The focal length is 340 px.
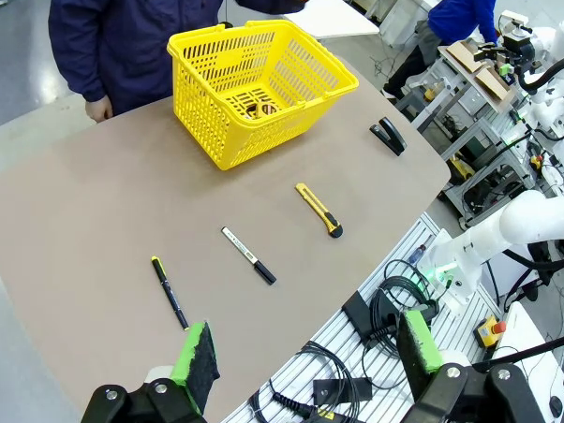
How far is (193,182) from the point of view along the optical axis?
64.7 cm

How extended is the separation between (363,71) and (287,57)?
281.4 cm

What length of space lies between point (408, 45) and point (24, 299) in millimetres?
4785

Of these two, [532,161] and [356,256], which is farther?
[532,161]

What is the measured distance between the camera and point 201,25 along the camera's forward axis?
74.2 cm

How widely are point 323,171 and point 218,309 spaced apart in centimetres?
41.6

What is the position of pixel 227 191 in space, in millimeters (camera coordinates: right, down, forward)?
(-109, -40, 669)

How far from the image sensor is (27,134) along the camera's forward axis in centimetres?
142.5

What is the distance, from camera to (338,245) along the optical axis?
0.710m

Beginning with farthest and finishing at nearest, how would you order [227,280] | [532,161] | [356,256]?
[532,161]
[356,256]
[227,280]

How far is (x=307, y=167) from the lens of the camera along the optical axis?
0.788 metres

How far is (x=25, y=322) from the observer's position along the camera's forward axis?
402 mm

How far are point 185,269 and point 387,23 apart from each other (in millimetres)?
4603

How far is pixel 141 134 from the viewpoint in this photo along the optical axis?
2.144 feet

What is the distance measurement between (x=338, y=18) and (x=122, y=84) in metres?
1.102

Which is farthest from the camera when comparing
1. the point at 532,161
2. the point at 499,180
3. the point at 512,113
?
the point at 499,180

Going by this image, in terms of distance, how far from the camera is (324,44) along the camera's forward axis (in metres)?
3.242

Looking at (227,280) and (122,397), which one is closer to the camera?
(122,397)

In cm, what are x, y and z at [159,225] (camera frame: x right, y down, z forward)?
(-21.8, 2.4, 57.9)

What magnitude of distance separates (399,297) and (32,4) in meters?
3.337

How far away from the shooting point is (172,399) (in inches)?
3.60

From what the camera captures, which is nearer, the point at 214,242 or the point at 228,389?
the point at 228,389

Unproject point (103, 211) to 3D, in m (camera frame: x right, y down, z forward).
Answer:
(-0.316, 0.000, 0.546)
